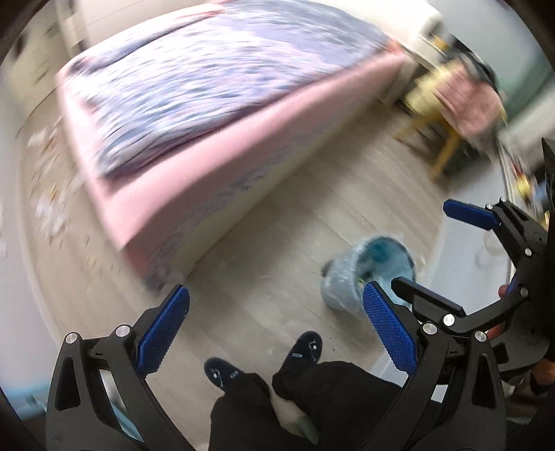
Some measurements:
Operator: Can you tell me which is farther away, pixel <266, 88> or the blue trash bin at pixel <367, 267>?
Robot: The blue trash bin at pixel <367, 267>.
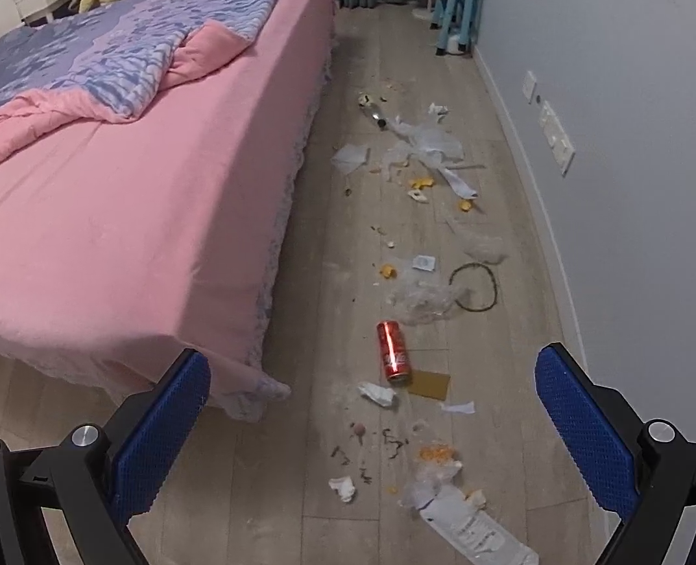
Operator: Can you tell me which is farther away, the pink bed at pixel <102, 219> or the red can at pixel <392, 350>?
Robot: The red can.
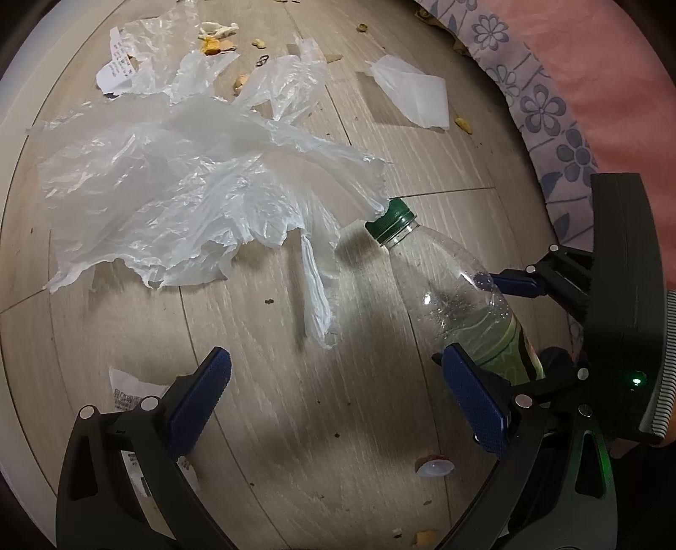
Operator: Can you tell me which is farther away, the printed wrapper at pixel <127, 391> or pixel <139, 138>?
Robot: The printed wrapper at pixel <127, 391>.
